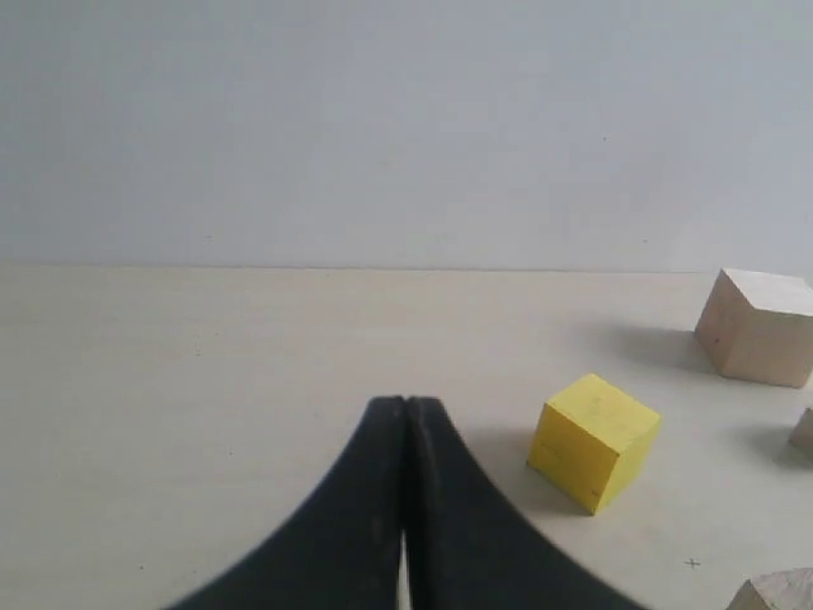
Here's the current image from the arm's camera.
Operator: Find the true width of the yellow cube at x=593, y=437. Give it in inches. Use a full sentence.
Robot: The yellow cube at x=593, y=437 measures 3.4in across.
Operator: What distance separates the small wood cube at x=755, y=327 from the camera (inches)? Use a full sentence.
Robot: The estimated depth of the small wood cube at x=755, y=327 from the camera is 22.3in.
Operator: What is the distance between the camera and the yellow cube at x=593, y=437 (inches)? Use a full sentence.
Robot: Seen from the camera, the yellow cube at x=593, y=437 lies at a depth of 16.3in.
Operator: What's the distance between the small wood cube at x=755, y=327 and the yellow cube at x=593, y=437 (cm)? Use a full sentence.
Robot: Measured point to point, the small wood cube at x=755, y=327 and the yellow cube at x=593, y=437 are 25.0cm apart.
